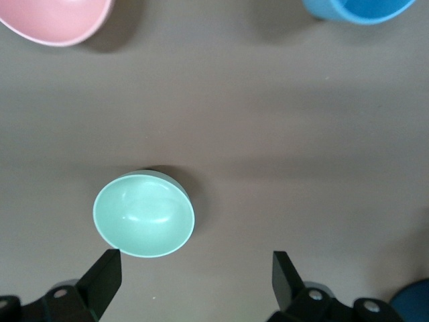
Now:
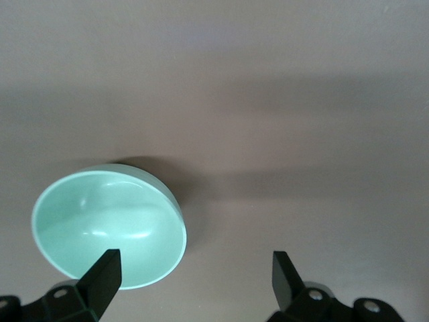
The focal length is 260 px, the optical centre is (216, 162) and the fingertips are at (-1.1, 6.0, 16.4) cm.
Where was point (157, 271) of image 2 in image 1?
[171, 246]
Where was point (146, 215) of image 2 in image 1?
[165, 207]
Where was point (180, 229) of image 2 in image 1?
[190, 216]
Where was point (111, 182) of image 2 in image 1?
[142, 182]
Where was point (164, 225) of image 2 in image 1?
[178, 214]
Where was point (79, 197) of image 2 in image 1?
[121, 192]
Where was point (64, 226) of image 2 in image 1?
[110, 212]
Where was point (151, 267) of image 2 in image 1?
[166, 243]
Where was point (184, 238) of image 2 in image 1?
[192, 222]
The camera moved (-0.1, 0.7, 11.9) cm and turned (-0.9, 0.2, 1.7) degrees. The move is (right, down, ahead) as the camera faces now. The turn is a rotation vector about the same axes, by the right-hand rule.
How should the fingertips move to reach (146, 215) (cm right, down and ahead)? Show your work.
Same point in image 1: (165, 207)
Lens distortion: small, but the point shifts too little to triangulate reliably
Depth ≈ 28.2 cm
Right of the camera = (x − centre x) × depth / focal length = (146 − 216) × 28.2 / 260 = -7.6 cm
Down from the camera = (y − centre y) × depth / focal length = (215 − 162) × 28.2 / 260 = 5.7 cm
Offset = (right, down, depth) − fingertips = (-7.6, 5.7, 28.2) − (-1.1, 6.0, 16.4) = (-6.5, -0.3, 11.8) cm
Between the fingers? no
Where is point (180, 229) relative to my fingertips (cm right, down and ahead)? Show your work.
Same point in image 1: (190, 216)
Lens distortion: small
With the camera's turn undone = (190, 216) rotated by (0.9, -0.2, -1.7) degrees = (191, 213)
Parallax in y = 213 − 229 = -16 px
Pixels from centre = 213 − 162 = 51 px
Depth = (focal length × move down − pixels from centre × move ahead) / parallax = (260 × 0.7 − 51 × 11.9) / (-16) = (182 − 606.9) / (-16) = -424.9 / (-16) = 26.6 cm
Right of the camera = (x − centre x) × depth / focal length = (180 − 216) × 26.6 / 260 = -3.7 cm
Down from the camera = (y − centre y) × depth / focal length = (229 − 162) × 26.6 / 260 = 6.9 cm
Offset = (right, down, depth) − fingertips = (-3.7, 6.9, 26.6) − (-1.1, 6.0, 16.4) = (-2.6, 0.9, 10.2) cm
Between the fingers? no
